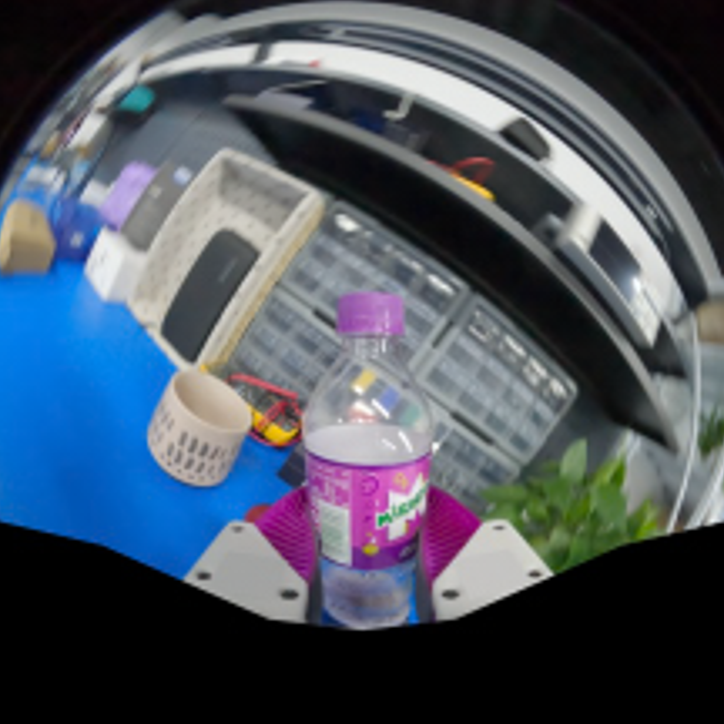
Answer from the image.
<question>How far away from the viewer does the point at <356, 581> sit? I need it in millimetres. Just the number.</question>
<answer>109</answer>
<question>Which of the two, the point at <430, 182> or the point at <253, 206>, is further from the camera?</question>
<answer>point at <253, 206></answer>
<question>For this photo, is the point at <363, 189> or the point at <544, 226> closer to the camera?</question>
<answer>point at <544, 226></answer>
